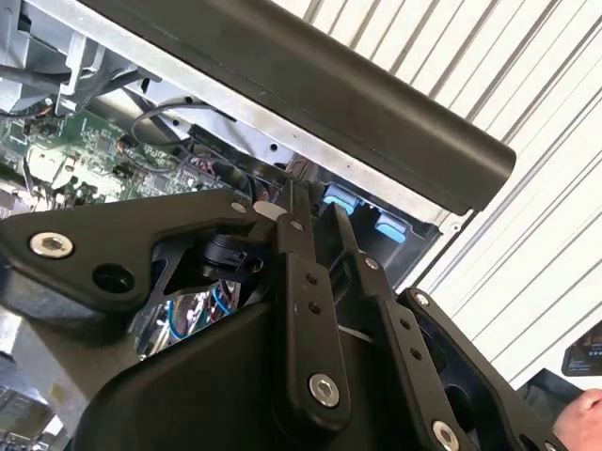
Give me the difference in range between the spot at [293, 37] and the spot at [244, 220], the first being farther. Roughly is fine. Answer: 43 millimeters
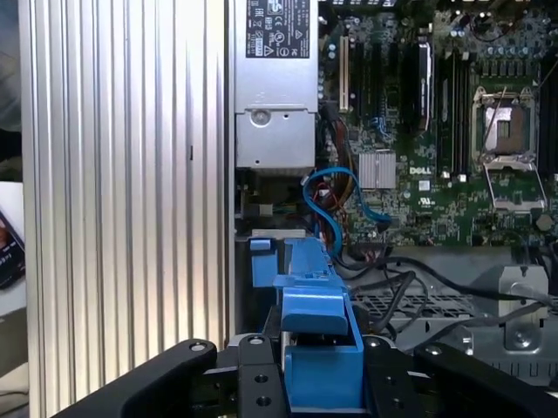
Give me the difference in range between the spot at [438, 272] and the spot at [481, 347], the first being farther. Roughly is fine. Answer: 91 millimeters
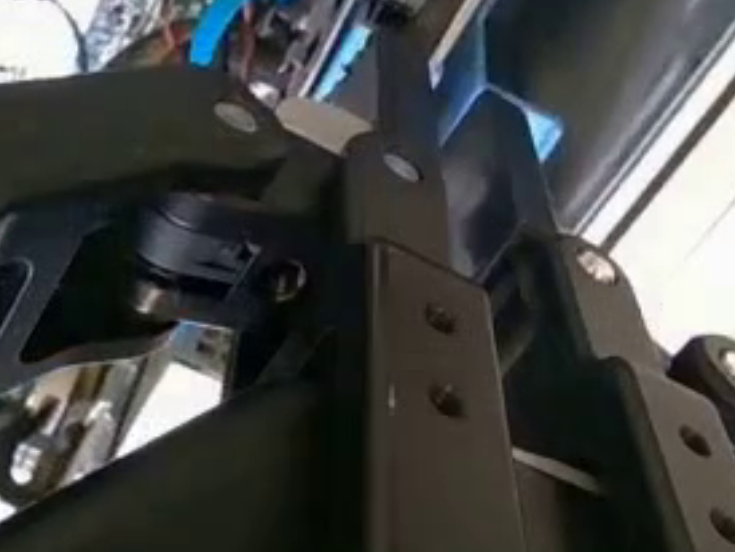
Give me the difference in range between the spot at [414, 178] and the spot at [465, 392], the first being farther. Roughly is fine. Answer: 32 millimeters
